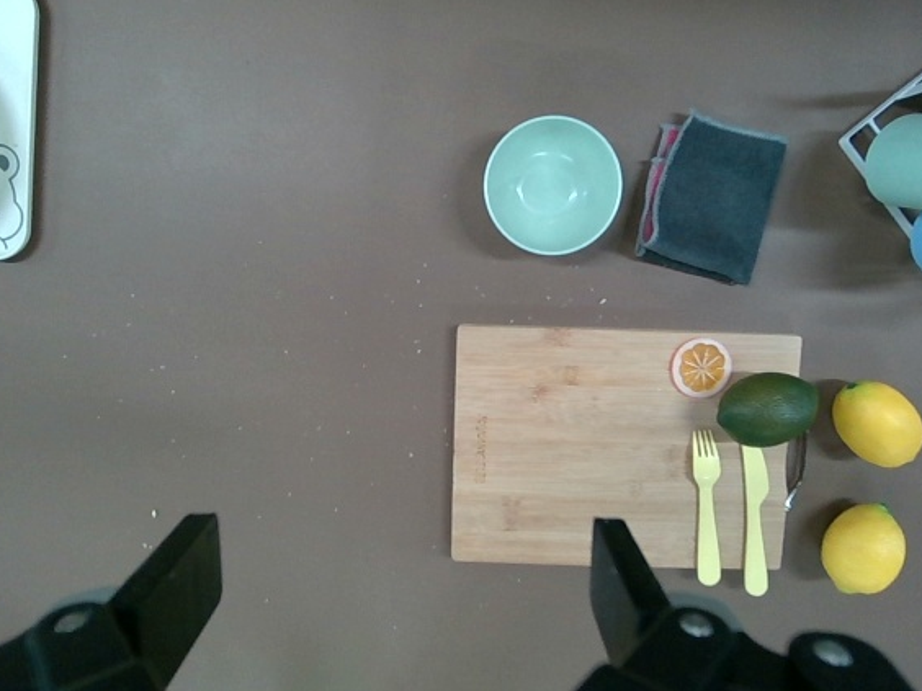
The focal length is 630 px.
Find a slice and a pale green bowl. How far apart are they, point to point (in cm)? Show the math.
Slice: at (702, 365), depth ~ 59.9 cm
Pale green bowl: at (553, 190), depth ~ 58.7 cm
Offset across the image ~ 21.8 cm
Depth offset = 59.9 - 58.7 = 1.2 cm
Total distance = sqrt(offset across the image**2 + depth offset**2) = sqrt(21.8**2 + 1.2**2) = 21.8 cm
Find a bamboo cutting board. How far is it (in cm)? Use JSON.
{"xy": [574, 423], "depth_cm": 61.1}
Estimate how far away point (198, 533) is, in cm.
13.7
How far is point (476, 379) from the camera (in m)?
0.61
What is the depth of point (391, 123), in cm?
59.9
